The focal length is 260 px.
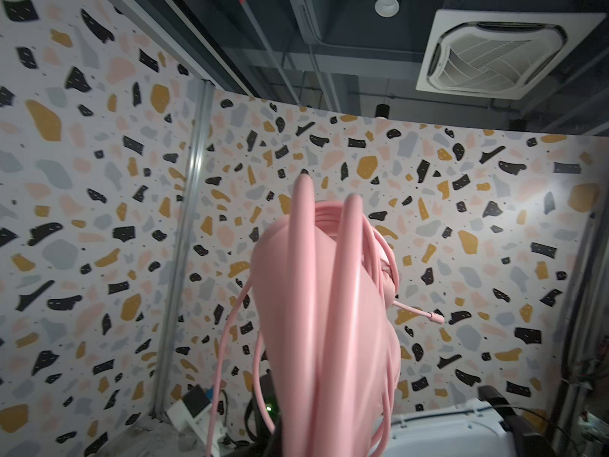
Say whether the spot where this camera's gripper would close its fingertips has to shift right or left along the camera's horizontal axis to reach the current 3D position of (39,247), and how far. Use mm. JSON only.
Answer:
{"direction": "left", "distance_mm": 478}

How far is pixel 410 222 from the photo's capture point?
68.0cm

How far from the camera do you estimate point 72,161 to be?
1.682 feet

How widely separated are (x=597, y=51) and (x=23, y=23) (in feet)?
10.35

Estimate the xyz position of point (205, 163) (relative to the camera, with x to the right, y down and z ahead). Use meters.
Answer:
(-0.298, -0.183, 0.803)

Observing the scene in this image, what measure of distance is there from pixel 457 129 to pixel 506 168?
150 mm

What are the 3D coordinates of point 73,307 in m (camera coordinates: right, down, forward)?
(-0.479, 0.155, 0.550)

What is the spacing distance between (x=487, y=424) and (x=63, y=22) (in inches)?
33.81

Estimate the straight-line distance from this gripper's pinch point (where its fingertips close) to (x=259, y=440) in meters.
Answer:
0.30

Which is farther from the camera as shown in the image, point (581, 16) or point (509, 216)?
point (581, 16)

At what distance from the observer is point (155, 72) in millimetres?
648

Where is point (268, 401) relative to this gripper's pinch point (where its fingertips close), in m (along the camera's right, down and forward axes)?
(-0.048, 0.149, 0.226)

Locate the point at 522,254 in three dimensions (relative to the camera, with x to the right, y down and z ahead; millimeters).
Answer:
(533, 59, 594)

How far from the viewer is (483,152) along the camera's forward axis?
25.10 inches

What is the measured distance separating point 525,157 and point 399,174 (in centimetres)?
29.3

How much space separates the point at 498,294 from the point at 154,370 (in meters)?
0.99

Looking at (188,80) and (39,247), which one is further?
(188,80)

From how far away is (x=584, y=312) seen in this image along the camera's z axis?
0.52 m

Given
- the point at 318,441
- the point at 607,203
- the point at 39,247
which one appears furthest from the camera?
the point at 607,203

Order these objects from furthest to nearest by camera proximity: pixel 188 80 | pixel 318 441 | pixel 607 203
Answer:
1. pixel 188 80
2. pixel 607 203
3. pixel 318 441

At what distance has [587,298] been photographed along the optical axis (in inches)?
20.36

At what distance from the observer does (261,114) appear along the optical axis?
784 mm

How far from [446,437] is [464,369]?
415 mm

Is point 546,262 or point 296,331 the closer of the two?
point 296,331

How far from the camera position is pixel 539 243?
584mm

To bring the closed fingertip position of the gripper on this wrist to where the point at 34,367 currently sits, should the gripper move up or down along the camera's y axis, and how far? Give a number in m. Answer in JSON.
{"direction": "down", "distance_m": 0.191}

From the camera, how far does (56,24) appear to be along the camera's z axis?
1.531ft
